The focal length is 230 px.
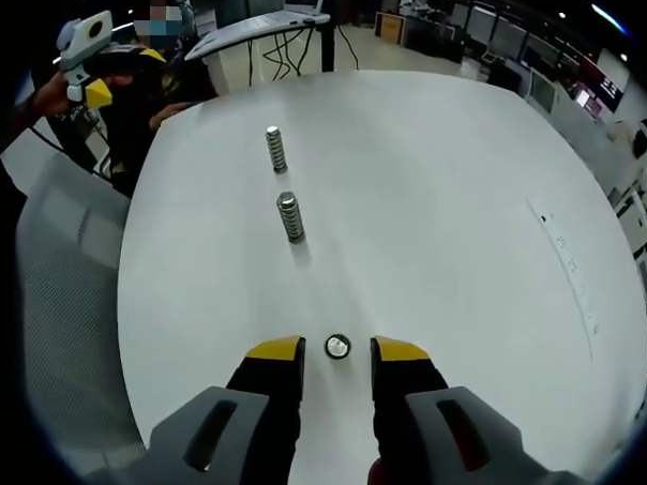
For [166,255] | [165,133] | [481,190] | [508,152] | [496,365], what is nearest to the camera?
[496,365]

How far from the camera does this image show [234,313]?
0.587 feet

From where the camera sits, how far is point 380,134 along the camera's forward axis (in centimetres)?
28.8

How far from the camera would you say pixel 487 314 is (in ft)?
0.55

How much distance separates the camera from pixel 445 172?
0.25 meters

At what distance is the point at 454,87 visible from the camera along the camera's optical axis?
0.42m

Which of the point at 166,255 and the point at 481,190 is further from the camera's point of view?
the point at 481,190

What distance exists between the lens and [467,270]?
7.48 inches

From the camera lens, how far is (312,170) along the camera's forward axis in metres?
0.25

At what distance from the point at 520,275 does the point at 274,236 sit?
0.27 meters

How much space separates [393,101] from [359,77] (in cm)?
12.9

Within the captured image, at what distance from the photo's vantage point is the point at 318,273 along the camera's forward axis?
0.639 feet

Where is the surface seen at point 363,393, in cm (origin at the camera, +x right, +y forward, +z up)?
(3.0, 14.6, -11.7)

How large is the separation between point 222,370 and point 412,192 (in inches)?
10.27

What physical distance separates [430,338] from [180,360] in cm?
22.2

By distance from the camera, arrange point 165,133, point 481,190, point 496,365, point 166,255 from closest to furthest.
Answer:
point 496,365, point 166,255, point 481,190, point 165,133

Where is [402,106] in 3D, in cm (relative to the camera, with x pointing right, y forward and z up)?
(13.8, 33.3, 24.2)

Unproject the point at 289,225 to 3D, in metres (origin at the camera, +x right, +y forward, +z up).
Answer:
(-0.028, 0.187, 0.014)

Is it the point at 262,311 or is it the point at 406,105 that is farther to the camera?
the point at 406,105

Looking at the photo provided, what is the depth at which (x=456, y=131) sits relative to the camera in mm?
303

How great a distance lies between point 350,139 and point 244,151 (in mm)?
144

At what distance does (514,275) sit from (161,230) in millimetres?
411

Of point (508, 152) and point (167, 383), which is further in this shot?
point (508, 152)
